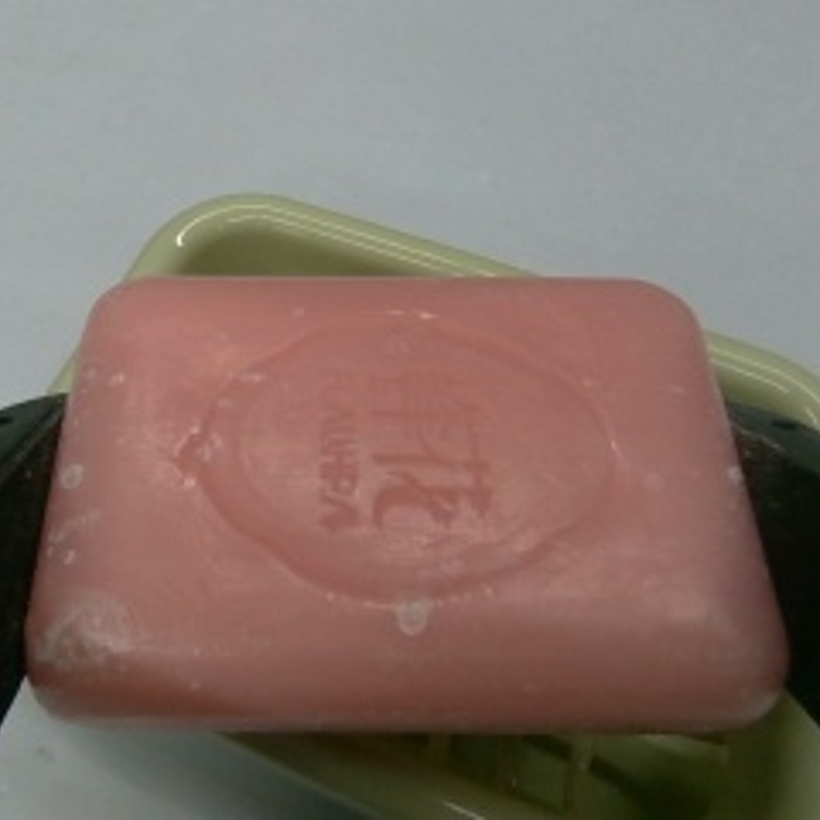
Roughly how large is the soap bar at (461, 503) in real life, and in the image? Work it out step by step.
Real span ≈ 7.3 cm
Opposite edges: (49, 503), (746, 503)
Span in the image = 746 - 49 = 697 px
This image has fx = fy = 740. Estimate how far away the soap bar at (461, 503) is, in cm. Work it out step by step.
Depth = focal length * real span / span in the image = 740 * 7.3 / 697 = 7.8 cm
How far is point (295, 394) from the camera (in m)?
0.081
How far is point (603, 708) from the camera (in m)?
0.069
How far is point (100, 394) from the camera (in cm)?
8.3
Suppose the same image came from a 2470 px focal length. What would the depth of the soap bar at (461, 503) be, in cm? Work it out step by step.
Depth = focal length * real span / span in the image = 2470 * 7.3 / 697 = 25.9 cm
